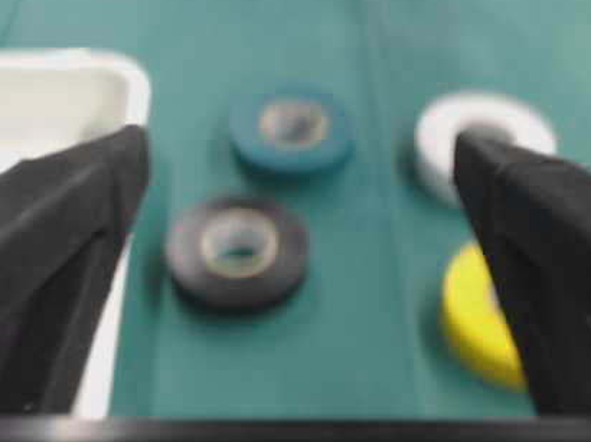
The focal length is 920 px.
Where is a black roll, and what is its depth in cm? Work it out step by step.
Pixel: (183, 252)
Opposite edges: (165, 255), (307, 255)
Size in pixels = 307 - 165 = 142 px
Real size ~ 7.0 cm
Depth = focal length * real size / size in pixels = 920 * 7.0 / 142 = 45.4 cm
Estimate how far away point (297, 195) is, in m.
0.502
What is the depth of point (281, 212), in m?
0.473
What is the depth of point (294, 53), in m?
0.612
